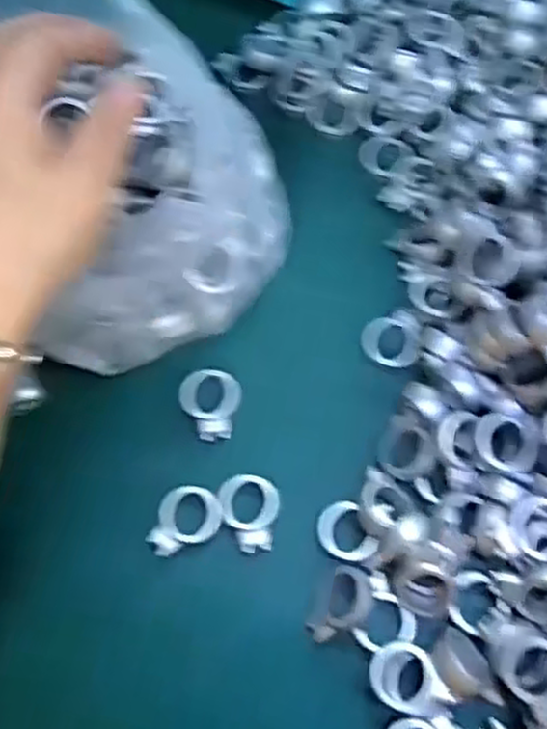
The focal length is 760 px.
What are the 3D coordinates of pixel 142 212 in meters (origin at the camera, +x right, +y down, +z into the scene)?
(-0.059, -0.069, 0.339)

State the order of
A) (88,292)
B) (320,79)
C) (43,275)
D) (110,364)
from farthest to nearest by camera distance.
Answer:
(320,79)
(110,364)
(88,292)
(43,275)

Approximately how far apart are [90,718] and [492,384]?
237 mm

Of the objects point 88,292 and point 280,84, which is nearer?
point 88,292

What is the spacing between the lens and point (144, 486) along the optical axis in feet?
1.250

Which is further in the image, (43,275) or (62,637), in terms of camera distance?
(62,637)

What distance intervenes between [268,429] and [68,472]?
0.328 feet

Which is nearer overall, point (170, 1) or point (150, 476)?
point (150, 476)

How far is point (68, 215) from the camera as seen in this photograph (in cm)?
26.6

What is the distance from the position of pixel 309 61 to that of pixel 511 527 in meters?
0.272

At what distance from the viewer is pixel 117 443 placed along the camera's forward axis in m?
0.384

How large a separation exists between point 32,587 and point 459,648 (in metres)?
0.196

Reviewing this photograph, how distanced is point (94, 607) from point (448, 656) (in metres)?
0.164

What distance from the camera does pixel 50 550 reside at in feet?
1.221

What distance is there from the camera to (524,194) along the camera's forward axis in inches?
14.36

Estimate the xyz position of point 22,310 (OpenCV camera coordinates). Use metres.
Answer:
(-0.086, -0.020, 0.264)

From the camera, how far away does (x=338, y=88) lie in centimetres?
41.6

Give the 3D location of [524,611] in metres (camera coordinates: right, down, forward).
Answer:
(0.108, 0.105, 0.331)

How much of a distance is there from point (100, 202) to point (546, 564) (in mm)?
238

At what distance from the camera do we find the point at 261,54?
0.426 m

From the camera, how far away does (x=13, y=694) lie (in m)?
0.356

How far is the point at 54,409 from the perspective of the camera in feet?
1.249

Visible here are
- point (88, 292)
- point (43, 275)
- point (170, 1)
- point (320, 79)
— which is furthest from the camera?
point (170, 1)
